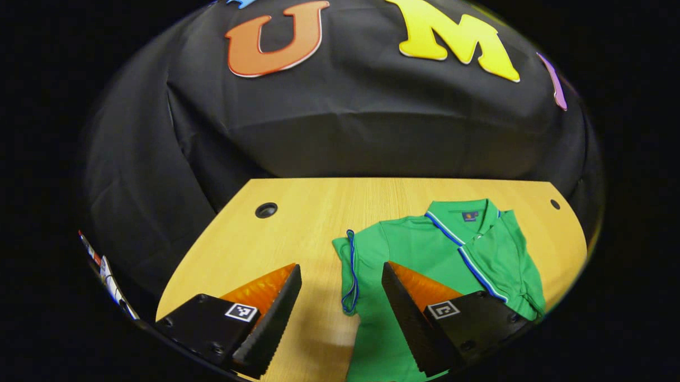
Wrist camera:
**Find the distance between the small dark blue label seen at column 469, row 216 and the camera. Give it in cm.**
roughly 27.6 cm

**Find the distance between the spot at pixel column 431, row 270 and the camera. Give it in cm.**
roughly 20.5 cm

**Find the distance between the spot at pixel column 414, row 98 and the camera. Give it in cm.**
roughly 30.9 cm

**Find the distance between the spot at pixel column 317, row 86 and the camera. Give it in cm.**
roughly 33.3 cm

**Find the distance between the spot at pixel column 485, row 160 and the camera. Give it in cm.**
roughly 35.1 cm

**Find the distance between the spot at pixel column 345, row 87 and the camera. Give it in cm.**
roughly 32.7 cm

